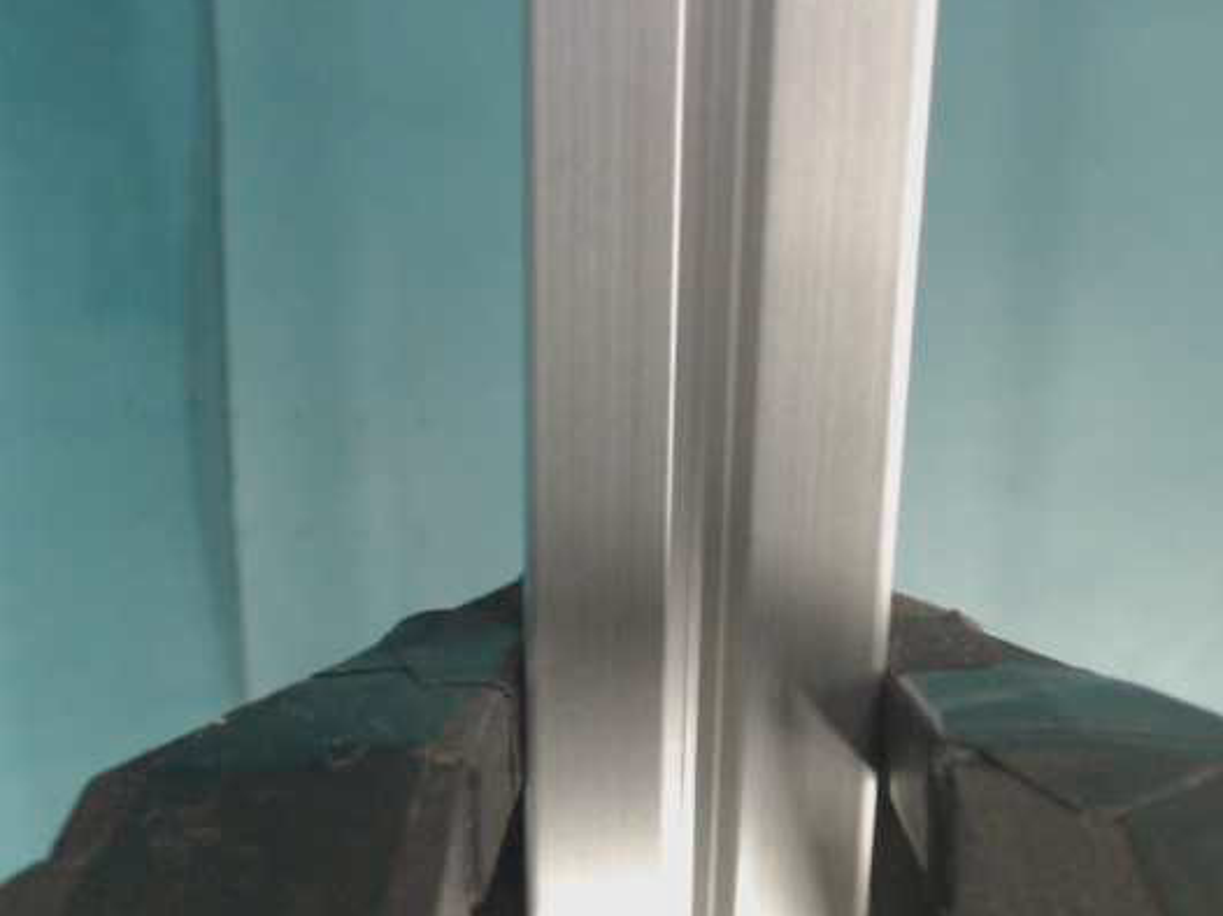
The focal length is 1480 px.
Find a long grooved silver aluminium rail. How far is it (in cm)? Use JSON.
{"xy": [784, 280], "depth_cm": 11.0}
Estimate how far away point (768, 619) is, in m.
0.12
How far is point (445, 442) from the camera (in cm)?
47.0
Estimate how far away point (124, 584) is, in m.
0.48
